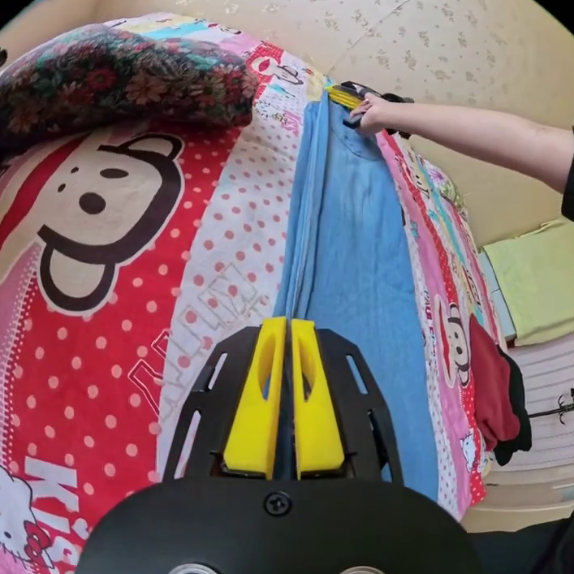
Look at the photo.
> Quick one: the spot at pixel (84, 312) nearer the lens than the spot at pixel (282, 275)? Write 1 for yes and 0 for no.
1
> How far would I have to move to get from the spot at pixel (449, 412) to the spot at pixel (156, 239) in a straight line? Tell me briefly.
The distance is about 46.9 centimeters.
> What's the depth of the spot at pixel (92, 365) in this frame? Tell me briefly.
Looks like 9.6 centimeters.
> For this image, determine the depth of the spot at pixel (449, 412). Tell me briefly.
It's roughly 29.4 centimeters from the lens.
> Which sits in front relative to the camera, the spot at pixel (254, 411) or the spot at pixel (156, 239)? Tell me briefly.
It's the spot at pixel (254, 411).
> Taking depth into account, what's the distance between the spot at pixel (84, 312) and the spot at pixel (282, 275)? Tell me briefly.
Best guess: 14.5 centimeters.
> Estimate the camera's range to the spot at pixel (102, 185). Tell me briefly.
Maybe 13.4 centimeters.
